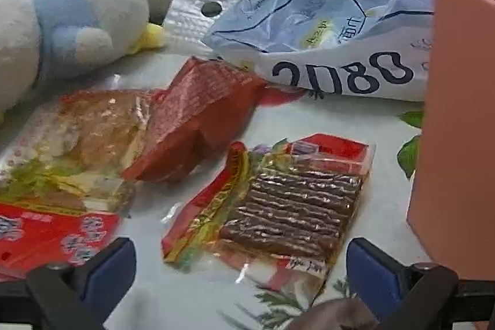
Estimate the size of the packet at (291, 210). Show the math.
Real span ≈ 8.1 cm
Edge pixels: (204, 189), (350, 224)
Span in pixels = √((350 − 204)² + (224 − 189)²) = 150 px
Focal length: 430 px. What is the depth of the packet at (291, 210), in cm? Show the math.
Depth = focal length × real span ÷ span in pixels = 430 × 8.1 ÷ 150 = 23.2 cm
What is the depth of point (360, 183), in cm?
22.5
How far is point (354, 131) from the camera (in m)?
0.274
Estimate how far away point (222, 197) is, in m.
0.231
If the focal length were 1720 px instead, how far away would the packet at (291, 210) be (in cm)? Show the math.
Depth = focal length × real span ÷ span in pixels = 1720 × 8.1 ÷ 150 = 92.9 cm
